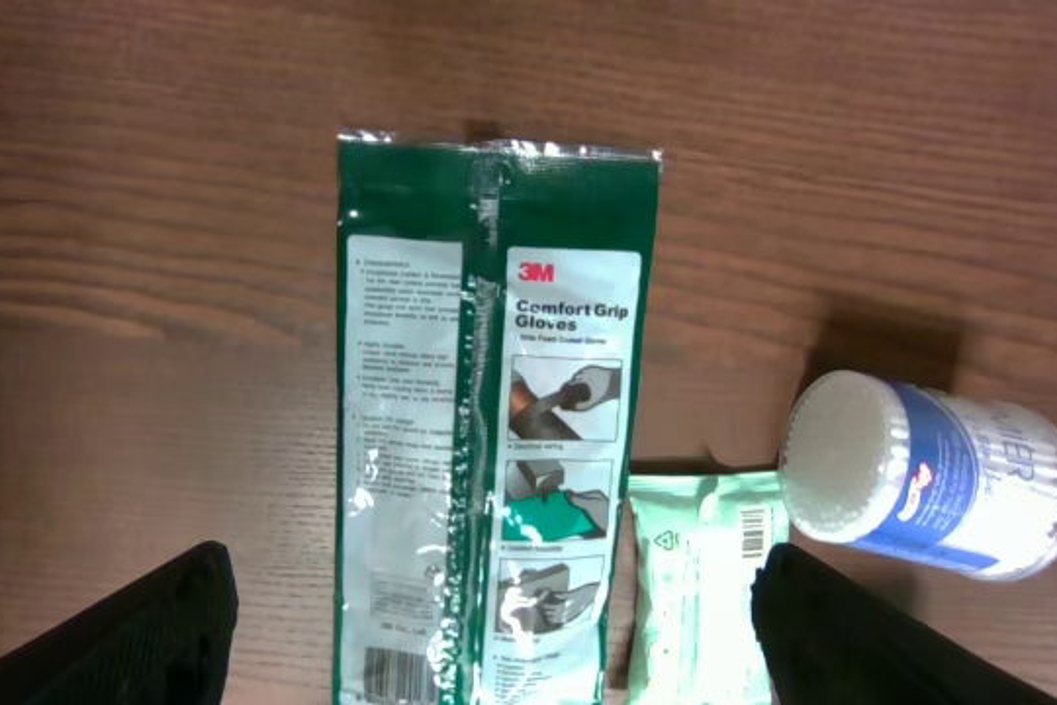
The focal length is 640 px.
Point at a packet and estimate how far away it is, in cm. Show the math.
Location: (496, 234)
Endpoints: (339, 417), (630, 422)
Span in the image = √((630 - 339)² + (422 - 417)²) = 291 px
True span ≈ 13.4 cm
Distance from the camera = focal length × true span / span in the image = 640 × 13.4 / 291 = 29.5 cm
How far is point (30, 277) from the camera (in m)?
0.274
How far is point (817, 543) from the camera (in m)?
0.330
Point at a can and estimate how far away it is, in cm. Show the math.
Location: (930, 476)
Endpoints: (912, 560), (950, 396)
Span in the image = √((950 - 912)² + (560 - 396)²) = 168 px
True span ≈ 7.0 cm
Distance from the camera = focal length × true span / span in the image = 640 × 7.0 / 168 = 26.7 cm
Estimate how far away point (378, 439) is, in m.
0.288
